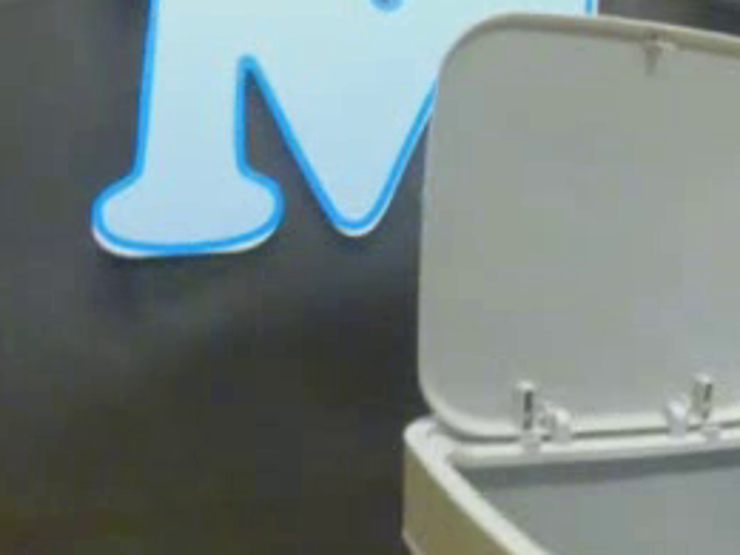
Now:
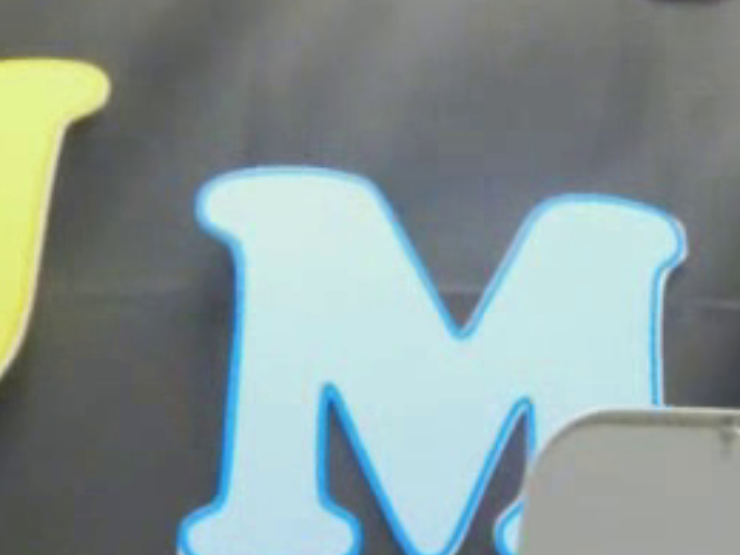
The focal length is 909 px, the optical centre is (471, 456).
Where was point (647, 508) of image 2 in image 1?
[567, 124]
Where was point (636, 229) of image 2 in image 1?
out of view
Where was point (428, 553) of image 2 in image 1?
[353, 218]
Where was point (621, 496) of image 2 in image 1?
[538, 110]
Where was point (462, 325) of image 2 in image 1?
out of view
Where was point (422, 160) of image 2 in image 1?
out of view
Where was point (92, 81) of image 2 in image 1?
out of view
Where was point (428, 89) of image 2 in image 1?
out of view
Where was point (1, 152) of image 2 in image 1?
out of view
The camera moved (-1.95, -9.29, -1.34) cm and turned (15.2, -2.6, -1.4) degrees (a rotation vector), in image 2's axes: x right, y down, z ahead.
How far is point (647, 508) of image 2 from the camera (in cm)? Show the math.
Match in image 1: (567, 124)
Lens distortion: too large to triangulate
Depth by eye: about 45.0 cm
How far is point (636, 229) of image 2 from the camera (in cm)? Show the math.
Match in image 1: out of view, so can't triangulate
Depth by eye: about 73.5 cm
